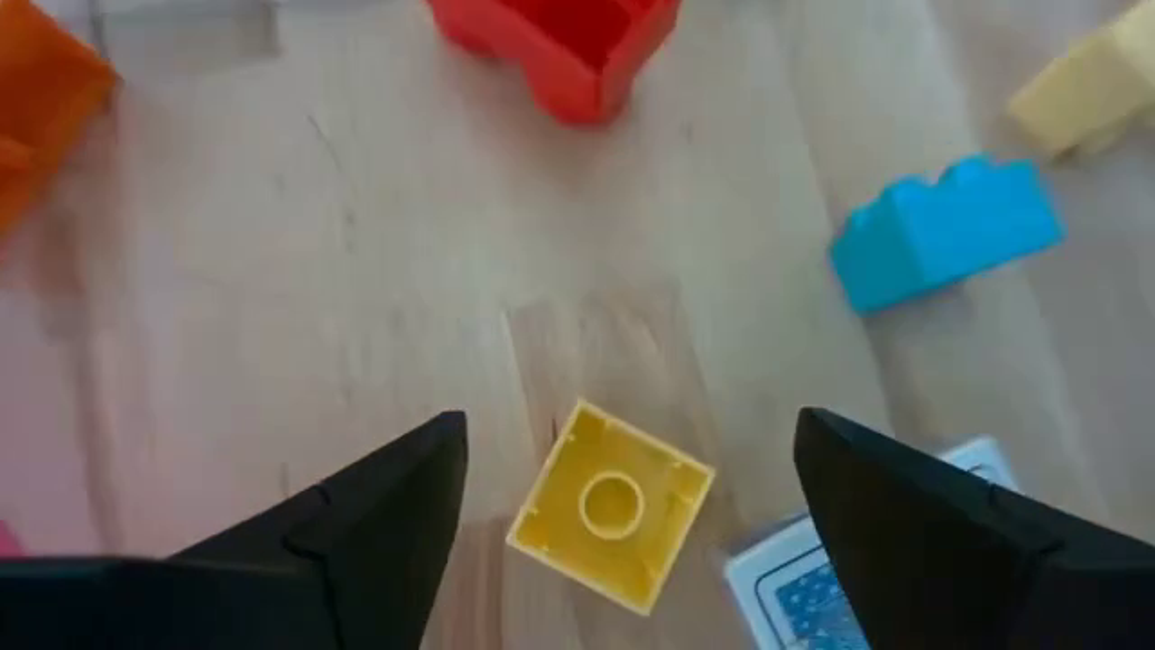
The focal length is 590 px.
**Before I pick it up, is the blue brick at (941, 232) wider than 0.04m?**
No

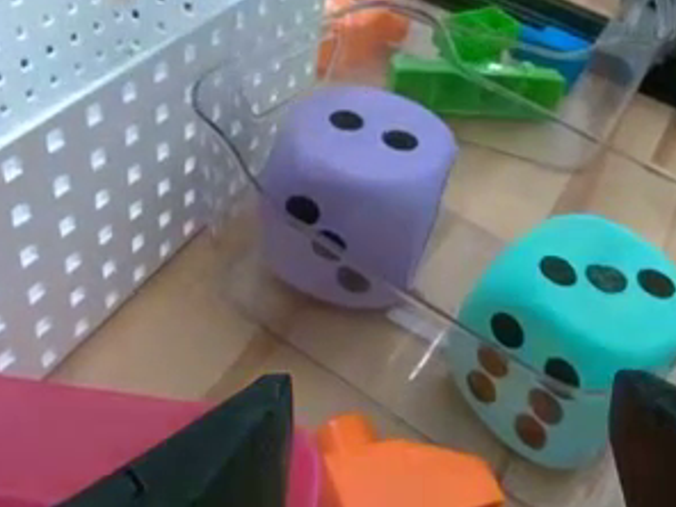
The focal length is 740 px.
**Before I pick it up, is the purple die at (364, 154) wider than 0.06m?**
Yes

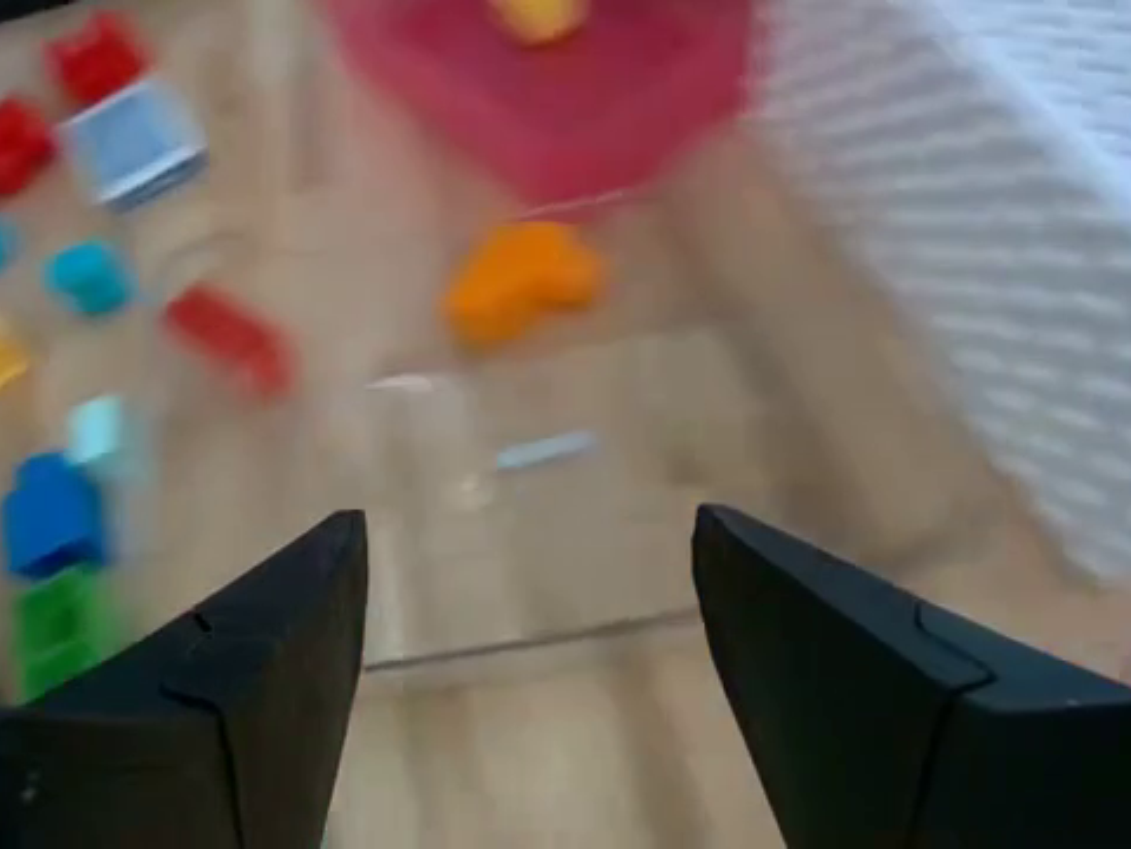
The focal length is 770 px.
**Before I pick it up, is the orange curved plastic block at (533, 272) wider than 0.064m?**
No

